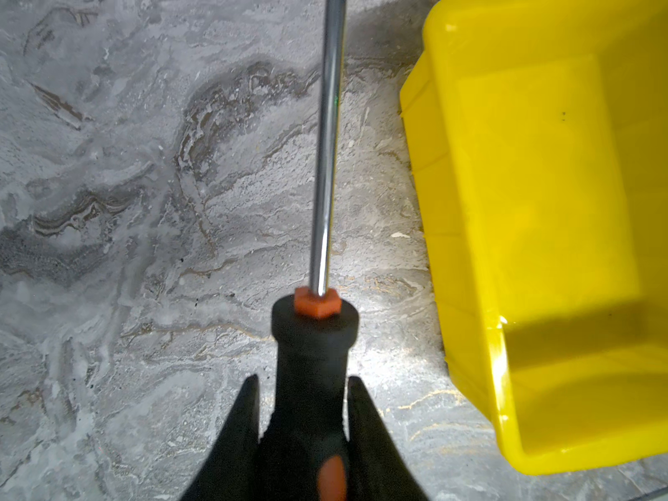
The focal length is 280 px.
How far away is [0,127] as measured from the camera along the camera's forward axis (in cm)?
19.3

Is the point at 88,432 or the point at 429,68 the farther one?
the point at 88,432

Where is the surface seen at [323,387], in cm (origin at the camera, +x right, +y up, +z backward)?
(-0.3, -3.3, -7.3)

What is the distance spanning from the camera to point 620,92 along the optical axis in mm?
229

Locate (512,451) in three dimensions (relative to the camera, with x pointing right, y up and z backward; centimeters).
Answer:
(9.0, -9.6, -15.7)

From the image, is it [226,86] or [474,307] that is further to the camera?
[226,86]

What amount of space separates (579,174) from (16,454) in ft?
1.583

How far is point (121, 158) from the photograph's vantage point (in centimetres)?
20.3

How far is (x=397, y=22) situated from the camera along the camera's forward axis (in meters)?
0.224

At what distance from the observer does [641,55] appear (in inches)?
8.33

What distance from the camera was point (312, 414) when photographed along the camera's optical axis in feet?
0.239

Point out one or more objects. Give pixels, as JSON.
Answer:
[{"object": "screwdriver", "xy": [326, 173]}]

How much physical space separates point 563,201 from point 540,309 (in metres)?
0.081

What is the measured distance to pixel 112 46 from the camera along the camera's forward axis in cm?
20.1

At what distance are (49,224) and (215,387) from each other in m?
0.176

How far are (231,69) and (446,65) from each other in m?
0.158

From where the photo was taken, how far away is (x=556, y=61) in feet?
0.770
